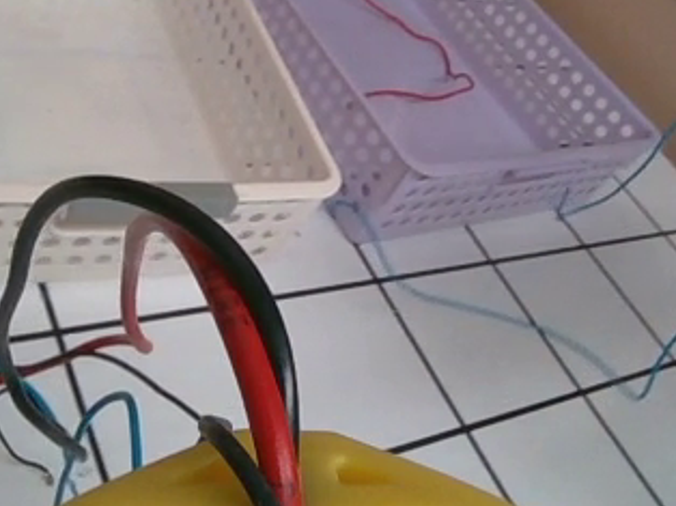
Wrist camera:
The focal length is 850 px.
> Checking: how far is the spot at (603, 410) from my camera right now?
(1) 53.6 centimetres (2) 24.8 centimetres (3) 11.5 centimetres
(1) 53.6 centimetres
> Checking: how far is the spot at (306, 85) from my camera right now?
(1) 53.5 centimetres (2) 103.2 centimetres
(1) 53.5 centimetres
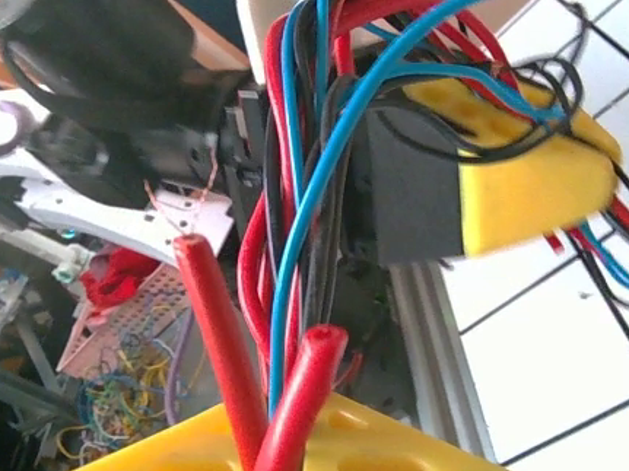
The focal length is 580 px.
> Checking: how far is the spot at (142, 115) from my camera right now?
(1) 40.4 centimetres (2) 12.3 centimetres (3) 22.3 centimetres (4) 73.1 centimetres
(3) 22.3 centimetres
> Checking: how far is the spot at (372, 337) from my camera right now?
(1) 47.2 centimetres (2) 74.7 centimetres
(1) 47.2 centimetres
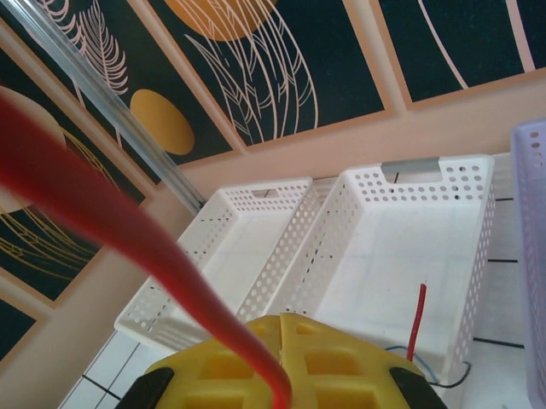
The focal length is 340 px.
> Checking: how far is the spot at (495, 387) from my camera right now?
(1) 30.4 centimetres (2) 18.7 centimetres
(1) 30.4 centimetres
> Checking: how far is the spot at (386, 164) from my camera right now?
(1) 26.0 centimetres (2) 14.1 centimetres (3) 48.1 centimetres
(3) 48.1 centimetres
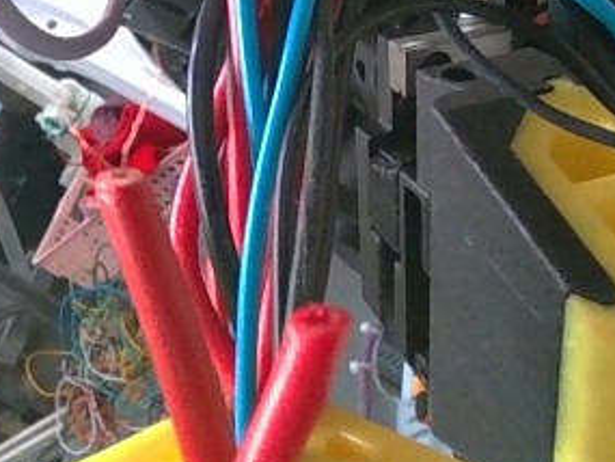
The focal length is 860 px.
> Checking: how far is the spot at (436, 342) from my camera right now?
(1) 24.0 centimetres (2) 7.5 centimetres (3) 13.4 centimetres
(3) 13.4 centimetres
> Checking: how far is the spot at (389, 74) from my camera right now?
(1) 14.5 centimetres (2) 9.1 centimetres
(1) 14.5 centimetres
